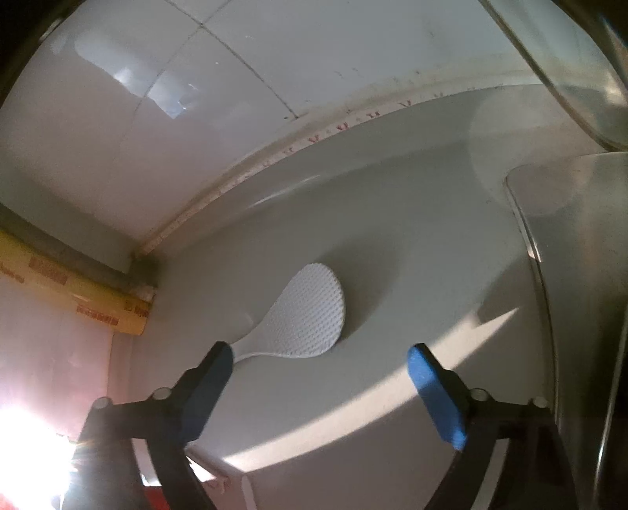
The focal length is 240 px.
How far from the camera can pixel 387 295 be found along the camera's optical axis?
173 millimetres

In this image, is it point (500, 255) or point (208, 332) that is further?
point (208, 332)

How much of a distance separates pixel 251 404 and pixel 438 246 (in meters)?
0.21

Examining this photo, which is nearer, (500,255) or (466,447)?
(466,447)

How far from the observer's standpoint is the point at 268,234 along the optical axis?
260mm

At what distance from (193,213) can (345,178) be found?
8.44 inches

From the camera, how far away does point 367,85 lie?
152 mm

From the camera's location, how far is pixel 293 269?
0.739 ft

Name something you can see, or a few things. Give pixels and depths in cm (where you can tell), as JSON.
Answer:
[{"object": "glass lid", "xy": [557, 59]}, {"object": "white rice paddle", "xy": [310, 320], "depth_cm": 18.6}, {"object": "grey counter", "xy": [393, 235], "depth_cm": 18.7}]

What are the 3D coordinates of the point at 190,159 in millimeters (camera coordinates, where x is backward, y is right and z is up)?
(-227, -147, 131)

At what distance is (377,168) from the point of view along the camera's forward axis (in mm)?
217

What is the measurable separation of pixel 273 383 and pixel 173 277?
0.28 meters

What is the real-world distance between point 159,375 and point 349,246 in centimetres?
33.4

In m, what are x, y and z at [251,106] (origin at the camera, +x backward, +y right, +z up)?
(-0.174, -0.061, 0.151)

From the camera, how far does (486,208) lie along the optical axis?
152mm

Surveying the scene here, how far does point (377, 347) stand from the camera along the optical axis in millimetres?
163

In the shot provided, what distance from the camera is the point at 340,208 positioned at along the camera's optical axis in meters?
0.22

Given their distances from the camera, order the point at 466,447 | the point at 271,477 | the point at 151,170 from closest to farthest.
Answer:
the point at 466,447
the point at 271,477
the point at 151,170
